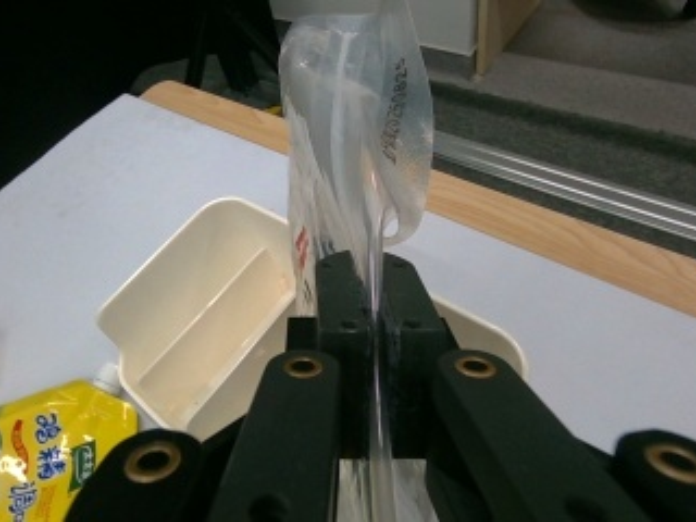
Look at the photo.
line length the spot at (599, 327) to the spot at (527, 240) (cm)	10
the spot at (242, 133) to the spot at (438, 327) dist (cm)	50
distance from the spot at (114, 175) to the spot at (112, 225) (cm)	8
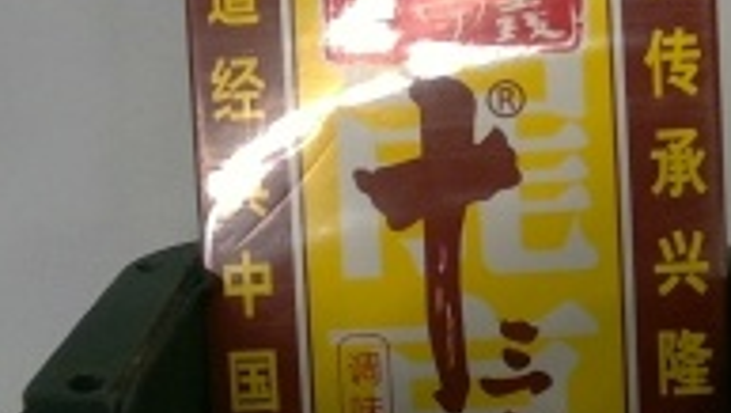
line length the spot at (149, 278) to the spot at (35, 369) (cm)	5
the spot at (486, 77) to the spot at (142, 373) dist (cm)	5
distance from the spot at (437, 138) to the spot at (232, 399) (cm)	3
